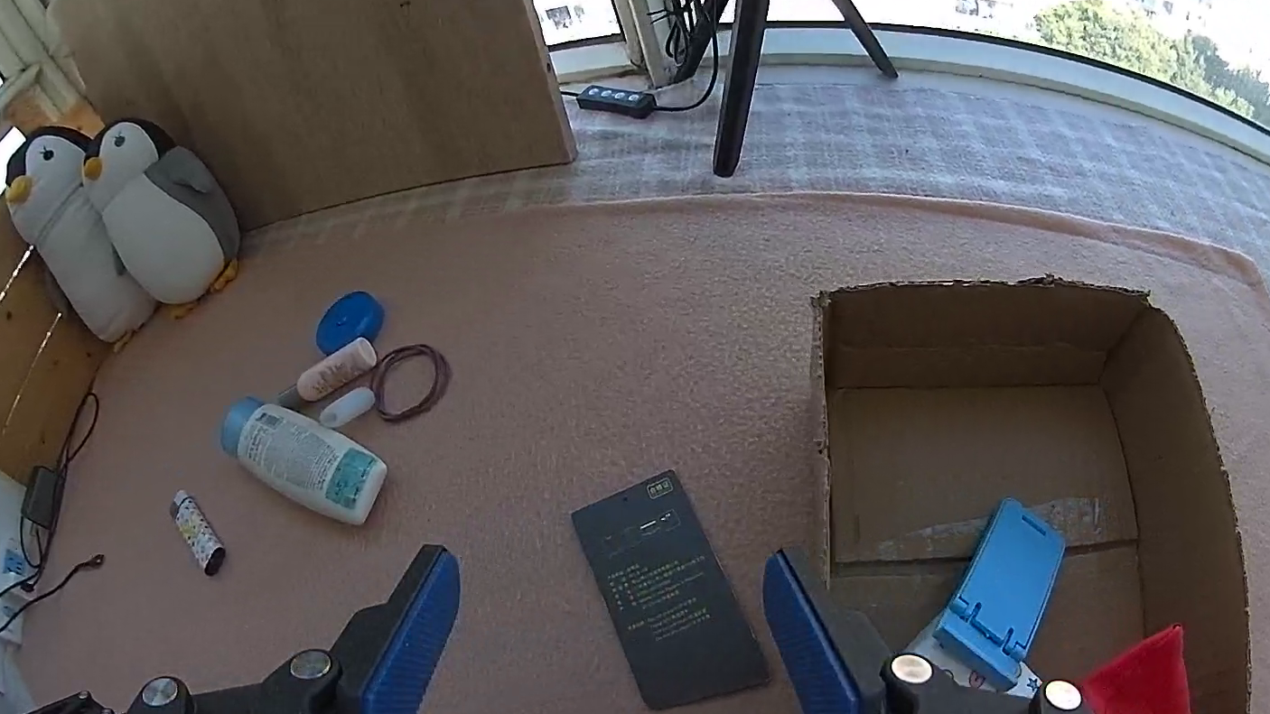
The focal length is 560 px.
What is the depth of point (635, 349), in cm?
27.9
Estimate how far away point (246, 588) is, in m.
0.273
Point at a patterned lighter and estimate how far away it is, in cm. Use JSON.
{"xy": [198, 532], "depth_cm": 29.2}
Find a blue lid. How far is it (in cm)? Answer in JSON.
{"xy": [350, 319], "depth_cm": 33.5}
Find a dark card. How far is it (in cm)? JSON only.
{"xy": [667, 590], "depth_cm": 21.7}
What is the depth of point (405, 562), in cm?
25.5
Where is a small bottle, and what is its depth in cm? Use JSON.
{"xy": [336, 369], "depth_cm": 31.1}
